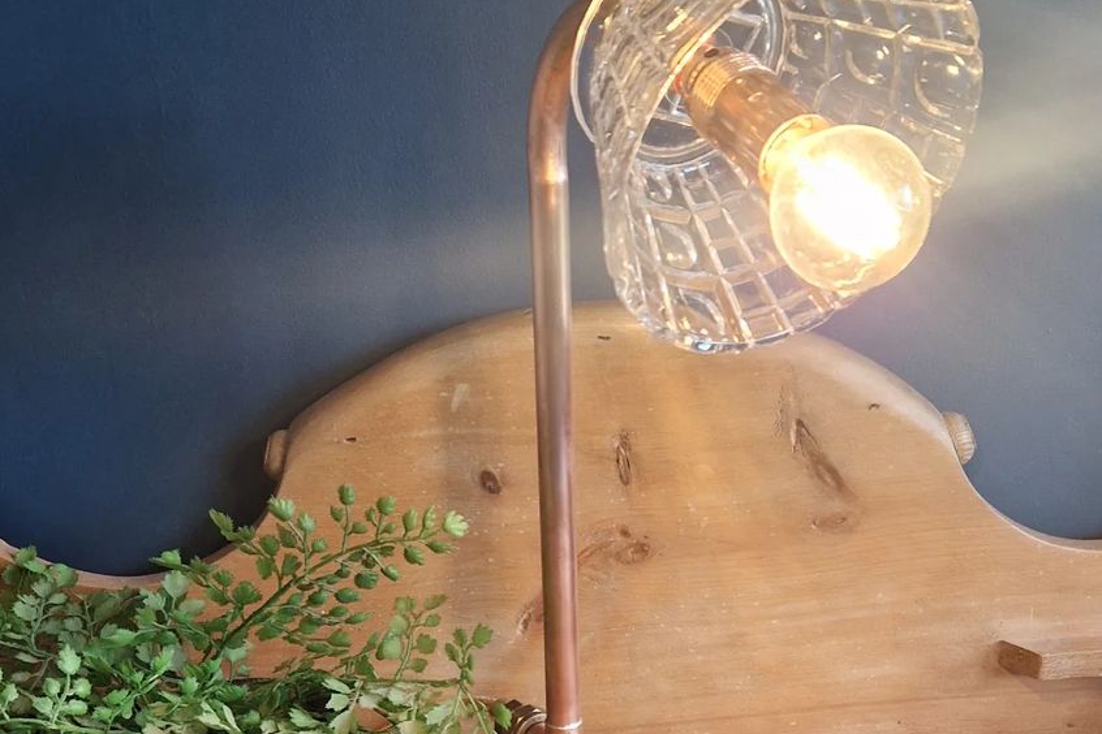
Operator: Please report the distance between the lens and the light bulb glass at [847, 206]. (in meters) A rough figure will do.
Robot: 0.74 m
Operator: what is distance of the copper pipe at [558, 419] to the camera
(in meters) A rough figure will do.
Robot: 0.88 m
Operator: I'm wondering how far the spot at pixel [212, 267] is from the copper pipe at [558, 419]. (in meters) A rough figure will do.
Robot: 0.20 m
